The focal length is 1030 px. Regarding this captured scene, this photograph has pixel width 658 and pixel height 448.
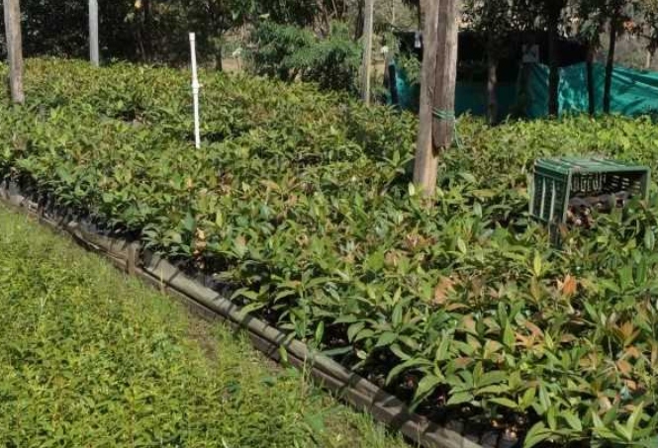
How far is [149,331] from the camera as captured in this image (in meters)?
4.95

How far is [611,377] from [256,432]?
1448 mm

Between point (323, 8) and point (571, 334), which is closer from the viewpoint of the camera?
point (571, 334)

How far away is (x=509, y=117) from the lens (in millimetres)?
13223

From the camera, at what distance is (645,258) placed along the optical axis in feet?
17.7

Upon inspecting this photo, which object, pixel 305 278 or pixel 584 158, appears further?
pixel 584 158

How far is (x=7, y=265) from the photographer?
5.78m

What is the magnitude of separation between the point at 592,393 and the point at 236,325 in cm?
259

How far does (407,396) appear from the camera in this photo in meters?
4.94

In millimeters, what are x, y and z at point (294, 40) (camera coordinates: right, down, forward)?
(-576, -3081, 17360)

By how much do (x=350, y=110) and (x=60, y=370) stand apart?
23.7 feet

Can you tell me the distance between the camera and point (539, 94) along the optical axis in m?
16.3

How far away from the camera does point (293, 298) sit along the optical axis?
585cm

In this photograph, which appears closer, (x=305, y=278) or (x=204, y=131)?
(x=305, y=278)

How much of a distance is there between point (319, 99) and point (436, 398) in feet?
27.3

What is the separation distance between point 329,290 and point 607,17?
31.5 ft

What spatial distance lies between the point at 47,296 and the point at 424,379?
2.04 metres

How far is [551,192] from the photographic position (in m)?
6.34

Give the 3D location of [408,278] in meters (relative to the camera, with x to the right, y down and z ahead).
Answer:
(0.41, 0.28, 5.29)

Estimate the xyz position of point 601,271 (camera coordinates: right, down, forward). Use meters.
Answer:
(1.46, 0.26, 5.49)

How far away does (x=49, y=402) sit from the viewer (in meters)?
3.81

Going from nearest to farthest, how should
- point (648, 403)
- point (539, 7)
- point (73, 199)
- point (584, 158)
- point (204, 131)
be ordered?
1. point (648, 403)
2. point (584, 158)
3. point (73, 199)
4. point (204, 131)
5. point (539, 7)

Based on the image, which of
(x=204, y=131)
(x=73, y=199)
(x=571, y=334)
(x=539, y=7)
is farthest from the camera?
(x=539, y=7)
